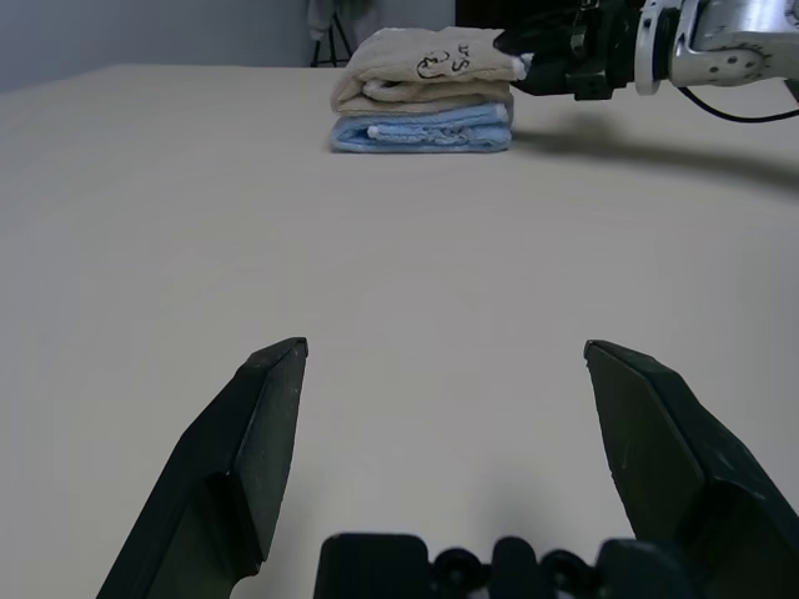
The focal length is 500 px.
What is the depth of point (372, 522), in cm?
18.7
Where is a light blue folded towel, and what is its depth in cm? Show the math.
Pixel: (423, 127)
Endpoints: (332, 127), (509, 127)
Size in pixels = 509 - 332 = 177 px
Actual size: about 17.9 cm
Depth = focal length * actual size / size in pixels = 500 * 17.9 / 177 = 50.6 cm
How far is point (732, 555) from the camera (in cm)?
7.3
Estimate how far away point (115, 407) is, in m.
0.241
